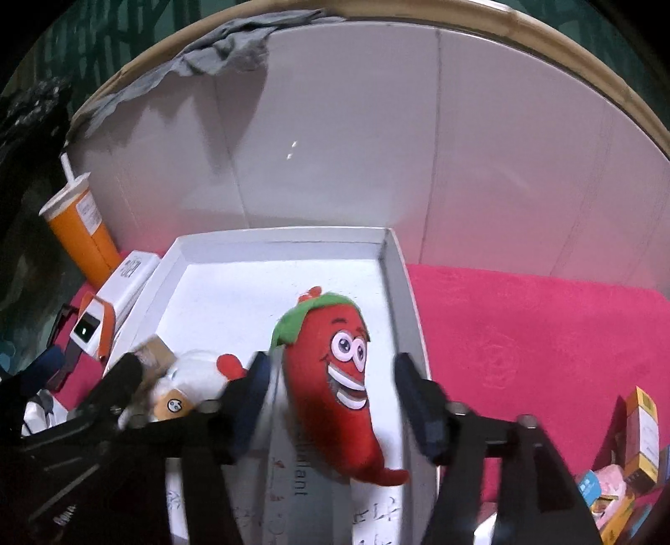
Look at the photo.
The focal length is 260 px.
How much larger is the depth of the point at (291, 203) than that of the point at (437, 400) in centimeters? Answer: ~16.9 centimetres
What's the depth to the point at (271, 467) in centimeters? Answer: ~10.5 centimetres
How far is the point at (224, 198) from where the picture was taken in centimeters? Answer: ~25.2 centimetres
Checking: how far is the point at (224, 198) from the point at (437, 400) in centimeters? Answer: ~26.8 centimetres
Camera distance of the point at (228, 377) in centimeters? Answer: ~15.3 centimetres
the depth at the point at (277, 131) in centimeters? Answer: ~19.5 centimetres
